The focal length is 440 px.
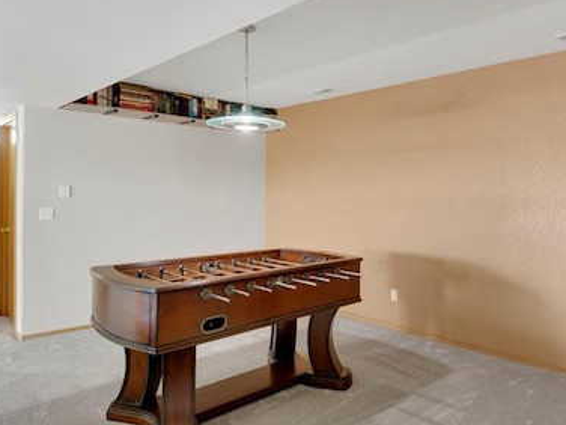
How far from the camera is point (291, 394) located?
304cm

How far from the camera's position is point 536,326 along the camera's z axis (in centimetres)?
329

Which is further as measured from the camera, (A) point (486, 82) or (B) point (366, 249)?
(B) point (366, 249)

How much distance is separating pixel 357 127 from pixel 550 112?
77.6 inches

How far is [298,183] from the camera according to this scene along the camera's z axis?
5395mm

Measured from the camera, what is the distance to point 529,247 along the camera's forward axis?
10.9ft

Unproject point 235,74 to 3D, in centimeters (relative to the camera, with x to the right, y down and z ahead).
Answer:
(-41, -127, 408)

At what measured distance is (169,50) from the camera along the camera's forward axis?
2520mm

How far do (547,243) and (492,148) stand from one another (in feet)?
2.89

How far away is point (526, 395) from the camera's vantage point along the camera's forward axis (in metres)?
2.85

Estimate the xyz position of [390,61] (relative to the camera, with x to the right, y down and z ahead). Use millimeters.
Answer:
(891, -1240, 3491)

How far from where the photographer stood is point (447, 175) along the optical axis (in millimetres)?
3888

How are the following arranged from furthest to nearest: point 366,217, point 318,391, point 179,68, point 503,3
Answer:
point 366,217 > point 179,68 > point 318,391 > point 503,3

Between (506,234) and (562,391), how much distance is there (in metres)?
1.19

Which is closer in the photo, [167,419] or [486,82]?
[167,419]

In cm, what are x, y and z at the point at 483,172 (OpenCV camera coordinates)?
(173, -34, 361)

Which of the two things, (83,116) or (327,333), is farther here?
(83,116)

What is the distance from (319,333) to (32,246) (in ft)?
9.34

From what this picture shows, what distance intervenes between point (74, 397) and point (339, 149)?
10.8 ft

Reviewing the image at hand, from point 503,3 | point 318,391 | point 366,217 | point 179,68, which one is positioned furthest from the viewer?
point 366,217

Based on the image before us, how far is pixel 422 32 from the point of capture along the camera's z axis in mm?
2823

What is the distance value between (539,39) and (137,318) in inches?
121

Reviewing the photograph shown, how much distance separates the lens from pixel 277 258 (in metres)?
3.67
